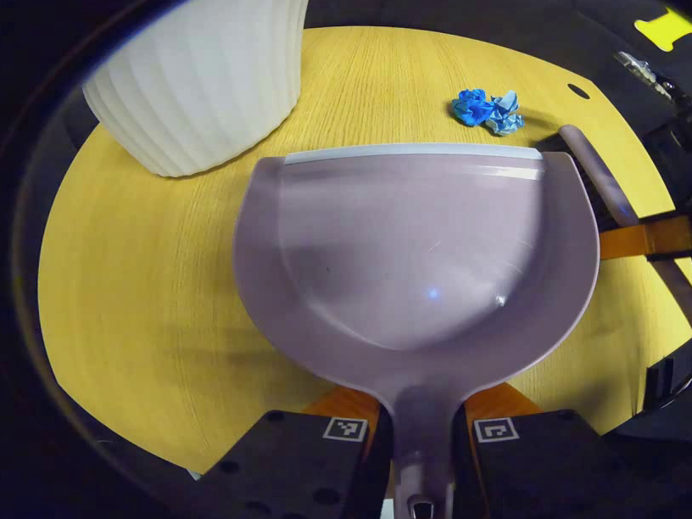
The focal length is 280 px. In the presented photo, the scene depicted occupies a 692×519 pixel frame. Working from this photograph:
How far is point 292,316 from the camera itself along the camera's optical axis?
131 mm

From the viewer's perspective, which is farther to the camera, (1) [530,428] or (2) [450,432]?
(2) [450,432]

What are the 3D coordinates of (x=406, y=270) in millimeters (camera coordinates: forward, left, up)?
(132, -30, -6)

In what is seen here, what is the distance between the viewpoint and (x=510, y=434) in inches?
2.10

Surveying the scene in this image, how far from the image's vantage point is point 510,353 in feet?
0.314

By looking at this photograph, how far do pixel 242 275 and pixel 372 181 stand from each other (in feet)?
0.283

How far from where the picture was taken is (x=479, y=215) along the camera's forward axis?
12.7 cm

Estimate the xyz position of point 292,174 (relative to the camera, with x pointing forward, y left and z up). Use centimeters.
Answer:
(15.1, 3.3, 5.6)

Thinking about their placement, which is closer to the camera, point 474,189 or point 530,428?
point 530,428

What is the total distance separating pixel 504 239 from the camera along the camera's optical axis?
122 mm

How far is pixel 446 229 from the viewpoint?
0.130 meters

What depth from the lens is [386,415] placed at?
0.290 ft

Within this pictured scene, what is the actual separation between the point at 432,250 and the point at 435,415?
8.8 centimetres

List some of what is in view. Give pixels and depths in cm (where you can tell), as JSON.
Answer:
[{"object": "pale lilac dustpan", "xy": [412, 250], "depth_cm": 13.3}, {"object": "crumpled blue wad", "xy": [486, 110]}, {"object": "broom", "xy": [625, 208]}, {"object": "yellow wooden table", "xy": [132, 259]}, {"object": "white ribbed garbage bin", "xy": [204, 73]}]

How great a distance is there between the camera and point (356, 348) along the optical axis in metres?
0.125

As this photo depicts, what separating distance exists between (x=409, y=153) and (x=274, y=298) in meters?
0.109

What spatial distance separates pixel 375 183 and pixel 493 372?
121 millimetres
